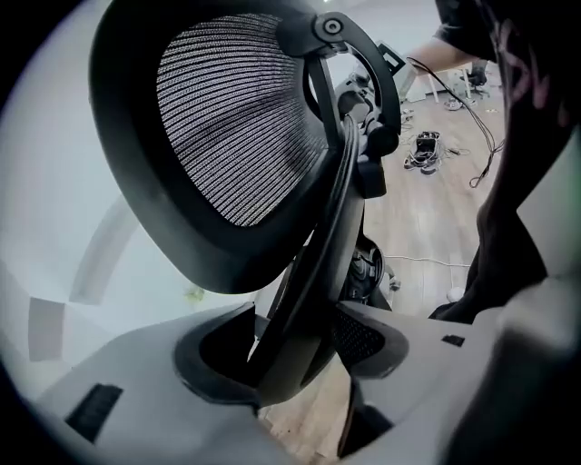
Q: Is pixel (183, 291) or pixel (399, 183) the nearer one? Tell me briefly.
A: Pixel (183, 291).
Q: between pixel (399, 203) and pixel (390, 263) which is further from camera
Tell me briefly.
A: Probably pixel (399, 203).
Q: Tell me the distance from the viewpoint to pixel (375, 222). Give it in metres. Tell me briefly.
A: Roughly 1.134 m.
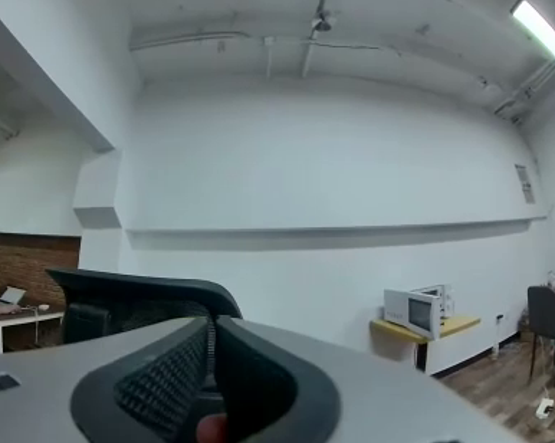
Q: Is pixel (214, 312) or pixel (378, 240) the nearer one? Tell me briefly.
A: Pixel (214, 312).
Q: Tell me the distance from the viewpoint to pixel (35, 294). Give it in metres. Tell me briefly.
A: Roughly 1.235 m.
